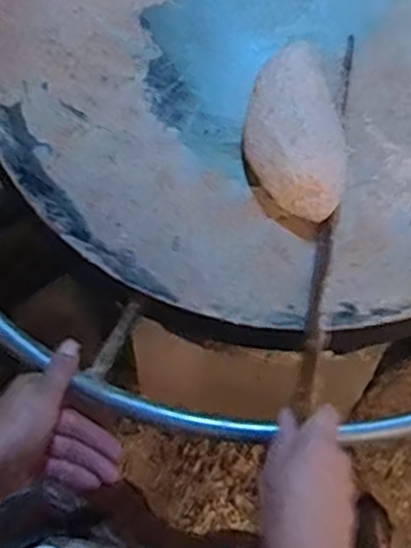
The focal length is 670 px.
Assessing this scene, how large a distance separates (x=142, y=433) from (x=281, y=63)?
970 millimetres

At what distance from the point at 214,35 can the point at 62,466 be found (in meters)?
0.407

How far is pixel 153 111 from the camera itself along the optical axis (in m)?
0.621

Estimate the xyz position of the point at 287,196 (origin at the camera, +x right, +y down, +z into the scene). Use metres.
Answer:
(0.071, -0.067, 0.568)

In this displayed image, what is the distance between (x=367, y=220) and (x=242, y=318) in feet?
0.466

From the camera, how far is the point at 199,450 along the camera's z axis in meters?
1.395

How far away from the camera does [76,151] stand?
0.618m

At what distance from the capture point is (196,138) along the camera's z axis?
615 mm

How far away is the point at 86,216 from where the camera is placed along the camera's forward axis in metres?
0.602

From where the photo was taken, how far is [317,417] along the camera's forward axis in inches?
20.03

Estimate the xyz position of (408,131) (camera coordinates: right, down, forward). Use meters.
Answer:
(0.191, -0.134, 0.602)

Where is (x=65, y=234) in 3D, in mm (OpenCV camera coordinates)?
(-120, -37, 602)

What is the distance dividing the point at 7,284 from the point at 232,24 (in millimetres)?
961

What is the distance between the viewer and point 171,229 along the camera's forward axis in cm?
59.3

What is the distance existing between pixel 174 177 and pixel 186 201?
26 millimetres

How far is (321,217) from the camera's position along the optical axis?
1.865ft

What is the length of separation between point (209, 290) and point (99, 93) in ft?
0.717

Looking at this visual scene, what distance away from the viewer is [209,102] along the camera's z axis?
62.0 cm
